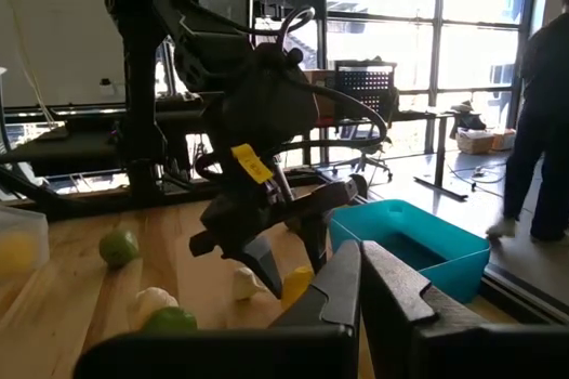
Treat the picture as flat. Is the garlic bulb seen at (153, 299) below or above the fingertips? Below.
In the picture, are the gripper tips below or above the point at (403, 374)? Above.
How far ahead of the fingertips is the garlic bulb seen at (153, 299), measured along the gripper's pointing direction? Approx. 188 mm.
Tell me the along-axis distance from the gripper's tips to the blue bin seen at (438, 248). Approx. 308 mm.
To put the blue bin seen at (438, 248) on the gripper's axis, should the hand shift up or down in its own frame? Down.
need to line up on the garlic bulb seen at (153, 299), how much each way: Left 185 mm; down 159 mm.
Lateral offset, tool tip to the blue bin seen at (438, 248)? Right 129 mm.
